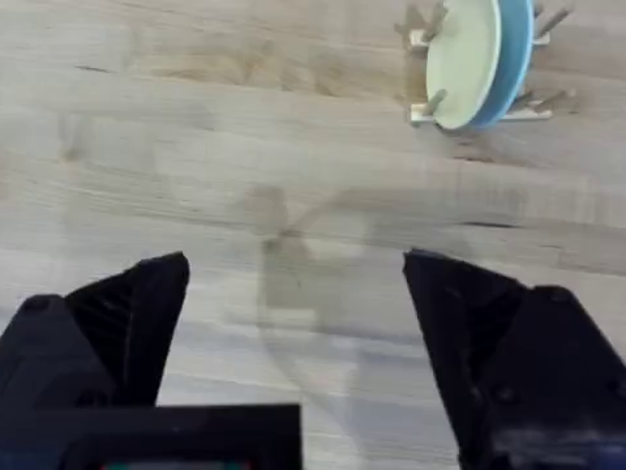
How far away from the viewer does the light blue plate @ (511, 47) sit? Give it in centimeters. 34.5 centimeters.
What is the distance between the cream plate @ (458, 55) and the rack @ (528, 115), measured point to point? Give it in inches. 3.8 inches.
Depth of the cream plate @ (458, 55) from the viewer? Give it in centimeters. 39.2 centimeters.
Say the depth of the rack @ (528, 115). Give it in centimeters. 43.9 centimeters.
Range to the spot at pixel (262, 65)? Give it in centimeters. 44.9 centimeters.
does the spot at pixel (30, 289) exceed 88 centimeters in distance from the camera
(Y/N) N.
